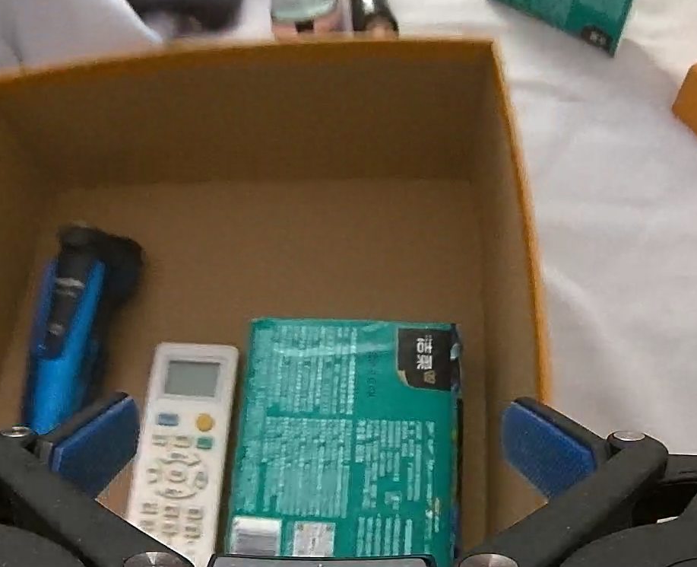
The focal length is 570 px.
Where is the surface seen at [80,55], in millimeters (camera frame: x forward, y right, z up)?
(419, -226, 193)

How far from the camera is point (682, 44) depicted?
43.3 cm

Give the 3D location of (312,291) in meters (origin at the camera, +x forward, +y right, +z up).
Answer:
(0.323, -0.021, -0.005)

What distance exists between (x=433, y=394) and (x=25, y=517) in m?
0.194

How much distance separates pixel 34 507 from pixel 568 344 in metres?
0.290

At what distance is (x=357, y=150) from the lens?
12.93 inches

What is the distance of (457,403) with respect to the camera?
0.800 ft

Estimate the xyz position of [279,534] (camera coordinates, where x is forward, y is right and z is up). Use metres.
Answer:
(0.217, -0.027, -0.103)

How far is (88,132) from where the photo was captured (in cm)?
31.6

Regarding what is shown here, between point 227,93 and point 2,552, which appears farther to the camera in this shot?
point 227,93

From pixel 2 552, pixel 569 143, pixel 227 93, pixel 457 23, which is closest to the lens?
pixel 2 552

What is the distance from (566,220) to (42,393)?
325 millimetres

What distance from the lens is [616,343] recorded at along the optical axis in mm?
302

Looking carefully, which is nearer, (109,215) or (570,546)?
(570,546)

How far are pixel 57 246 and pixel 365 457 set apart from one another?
25.1 centimetres

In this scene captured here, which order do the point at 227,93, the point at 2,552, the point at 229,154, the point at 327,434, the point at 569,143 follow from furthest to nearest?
1. the point at 569,143
2. the point at 229,154
3. the point at 227,93
4. the point at 327,434
5. the point at 2,552

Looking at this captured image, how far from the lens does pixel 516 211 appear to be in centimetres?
22.3

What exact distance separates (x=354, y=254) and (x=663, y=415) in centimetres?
20.3

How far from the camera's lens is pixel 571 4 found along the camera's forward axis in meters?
0.409

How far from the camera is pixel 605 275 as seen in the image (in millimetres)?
323

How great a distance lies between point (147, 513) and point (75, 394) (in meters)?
0.074

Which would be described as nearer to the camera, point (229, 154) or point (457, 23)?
point (229, 154)

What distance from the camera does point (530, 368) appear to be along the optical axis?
19.4 centimetres
